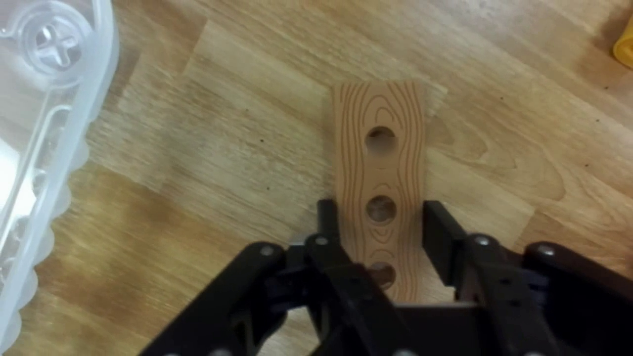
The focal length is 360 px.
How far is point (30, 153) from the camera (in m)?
0.16
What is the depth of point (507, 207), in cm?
17.0
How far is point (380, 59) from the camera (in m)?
0.16
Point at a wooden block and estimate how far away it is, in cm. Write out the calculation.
Pixel: (381, 170)
Endpoints: (378, 82), (382, 261)
Span in the image = √((382 - 378)² + (261 - 82)²) = 179 px
Actual span ≈ 7.9 cm
Distance = focal length × actual span / span in the image = 360 × 7.9 / 179 = 15.9 cm
